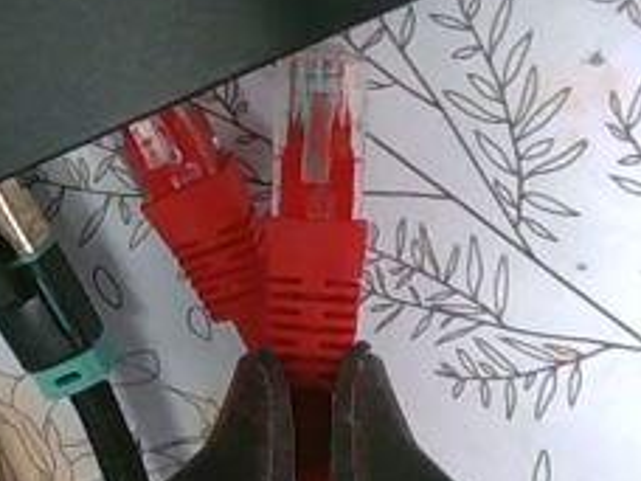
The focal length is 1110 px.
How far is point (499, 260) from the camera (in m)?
0.17
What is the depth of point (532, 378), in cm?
17.4
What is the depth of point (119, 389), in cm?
18.1
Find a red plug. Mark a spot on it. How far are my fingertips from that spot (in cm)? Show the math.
Where the fingertips would meet: at (319, 380), depth ~ 14.9 cm
Red plug: at (313, 232), depth ~ 13.8 cm
Forward = object depth - fingertip depth = 13.8 - 14.9 = -1.1 cm
Right of the fingertips ~ -0.1 cm
Down from the fingertips ~ -2.0 cm
Total distance = sqrt(forward**2 + right**2 + down**2) = sqrt((-1.1)**2 + (-0.1)**2 + (-2.0)**2) = 2.3 cm
